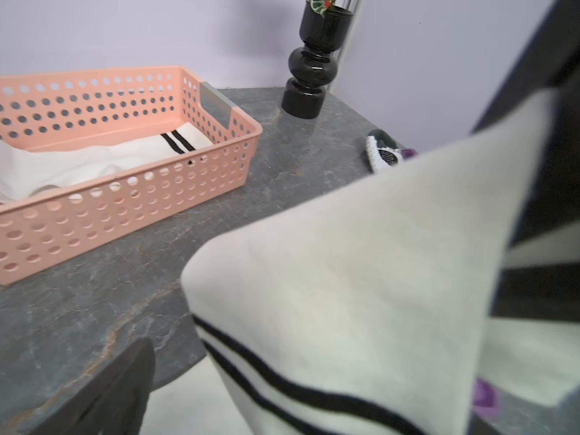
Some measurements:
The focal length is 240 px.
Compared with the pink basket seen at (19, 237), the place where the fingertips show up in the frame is lower.
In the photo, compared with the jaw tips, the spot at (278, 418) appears lower.
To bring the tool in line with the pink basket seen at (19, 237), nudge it left.
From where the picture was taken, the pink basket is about 19 centimeters away.
